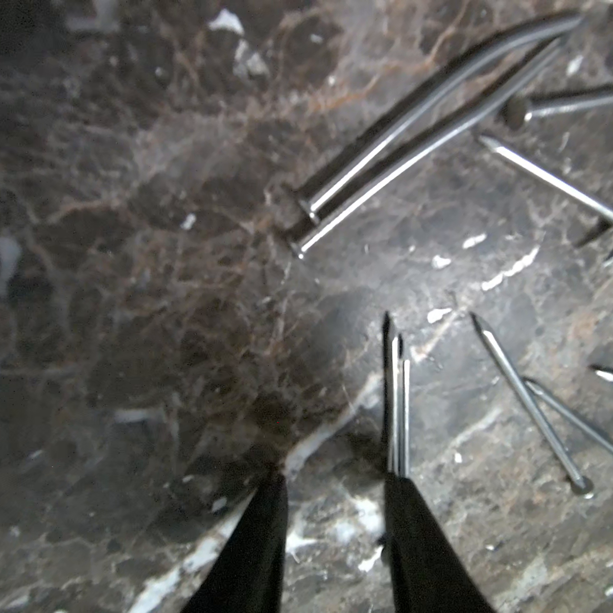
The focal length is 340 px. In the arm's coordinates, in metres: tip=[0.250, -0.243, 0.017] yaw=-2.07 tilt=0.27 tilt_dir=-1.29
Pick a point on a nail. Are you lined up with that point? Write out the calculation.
Nail: pixel (581, 484)
Going straight down, the gripper lands at: (333, 481)
Gap right in the image ≈ 0.081 m
Gap up in the image ≈ -0.011 m
Image right, in the arm's axes = (cos(yaw), sin(yaw)) = (cos(-2.07), sin(-2.07)) = (-0.479, -0.878)
Image up, in the arm's axes = (-sin(yaw), cos(yaw)) = (0.878, -0.479)
Move = gap right × image right + gap up × image up = 0.081 × (-0.479, -0.878) + (-0.011) × (0.878, -0.479) = (-0.048, -0.066) m
Target = tip + move = (0.250, -0.243) + (-0.048, -0.066) = (0.202, -0.309) m
Distance to move = √((-0.048)² + (-0.066)²) = 0.082 m
Lined up (within 0.02 m)? 0.082 ≥ 0.02, so no
